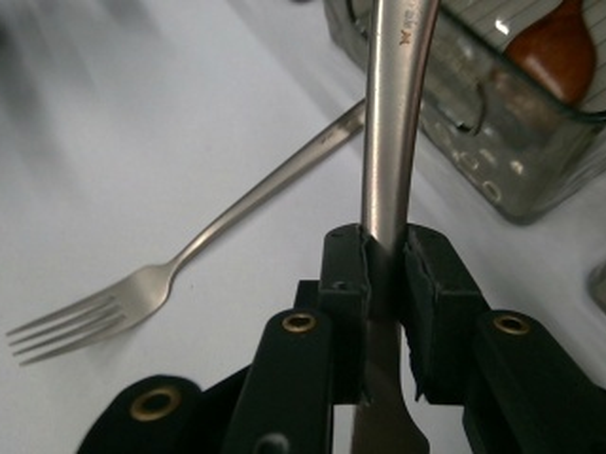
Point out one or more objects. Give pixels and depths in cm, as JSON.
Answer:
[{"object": "metal handle", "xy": [392, 142], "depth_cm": 8.4}, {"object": "fork", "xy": [175, 263], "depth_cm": 19.6}]

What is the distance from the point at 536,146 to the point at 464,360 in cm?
8.2

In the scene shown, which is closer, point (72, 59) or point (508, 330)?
point (508, 330)

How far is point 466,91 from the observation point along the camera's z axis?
13.5 centimetres

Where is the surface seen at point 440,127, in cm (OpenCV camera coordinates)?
(5.8, -4.2, 17.0)

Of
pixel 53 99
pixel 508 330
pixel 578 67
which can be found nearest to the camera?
pixel 508 330

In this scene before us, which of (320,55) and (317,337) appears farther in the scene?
(320,55)

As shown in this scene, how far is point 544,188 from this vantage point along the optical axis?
0.13 metres

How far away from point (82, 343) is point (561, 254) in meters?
0.21

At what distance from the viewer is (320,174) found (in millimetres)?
196

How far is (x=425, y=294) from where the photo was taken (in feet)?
0.25

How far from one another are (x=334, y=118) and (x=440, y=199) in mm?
68

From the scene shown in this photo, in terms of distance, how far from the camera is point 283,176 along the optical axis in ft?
0.65

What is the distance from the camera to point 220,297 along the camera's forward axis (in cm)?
18.6

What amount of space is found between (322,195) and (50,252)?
141 millimetres

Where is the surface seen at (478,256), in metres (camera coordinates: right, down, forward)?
(0.073, 0.012, 0.165)

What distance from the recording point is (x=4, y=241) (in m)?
0.23

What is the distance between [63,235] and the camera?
22.0cm
